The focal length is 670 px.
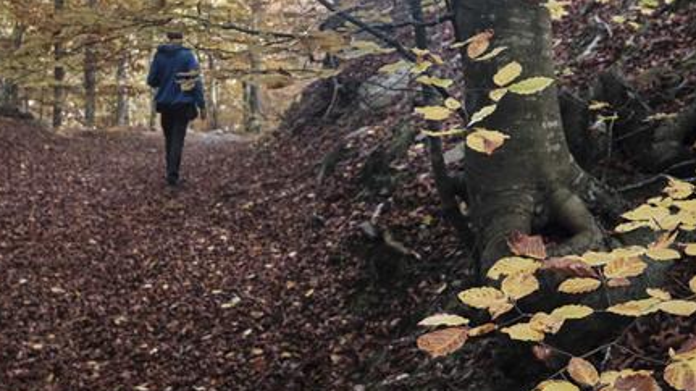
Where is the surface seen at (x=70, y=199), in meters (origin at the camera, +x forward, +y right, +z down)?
(8.96, -3.59, 0.03)

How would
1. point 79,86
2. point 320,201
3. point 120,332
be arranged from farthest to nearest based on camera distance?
point 79,86, point 320,201, point 120,332

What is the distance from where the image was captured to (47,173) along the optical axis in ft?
33.2

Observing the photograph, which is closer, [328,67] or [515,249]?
[515,249]

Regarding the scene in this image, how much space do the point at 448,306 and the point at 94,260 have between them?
4437mm

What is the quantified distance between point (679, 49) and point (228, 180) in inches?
257

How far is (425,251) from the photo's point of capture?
4573 millimetres

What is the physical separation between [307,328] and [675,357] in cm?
346

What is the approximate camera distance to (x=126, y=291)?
616cm

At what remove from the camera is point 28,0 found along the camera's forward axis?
12725 mm

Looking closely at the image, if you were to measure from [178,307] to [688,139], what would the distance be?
160 inches

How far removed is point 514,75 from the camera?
2.04m

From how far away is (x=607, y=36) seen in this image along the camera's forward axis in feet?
19.5

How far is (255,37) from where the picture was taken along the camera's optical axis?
3037 mm

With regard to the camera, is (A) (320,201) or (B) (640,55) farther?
(A) (320,201)

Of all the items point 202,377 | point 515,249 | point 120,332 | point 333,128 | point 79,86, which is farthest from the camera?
point 79,86

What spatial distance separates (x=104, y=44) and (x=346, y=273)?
2681 millimetres

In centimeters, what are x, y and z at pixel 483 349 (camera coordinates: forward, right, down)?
(329, 66, 73)

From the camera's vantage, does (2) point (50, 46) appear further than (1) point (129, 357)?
No

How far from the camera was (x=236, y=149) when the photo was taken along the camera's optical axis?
546 inches

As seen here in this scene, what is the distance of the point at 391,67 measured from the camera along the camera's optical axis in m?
2.68

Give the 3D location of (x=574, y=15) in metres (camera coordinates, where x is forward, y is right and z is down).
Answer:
(7.28, 2.53, -2.01)

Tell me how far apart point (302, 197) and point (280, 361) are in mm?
3052
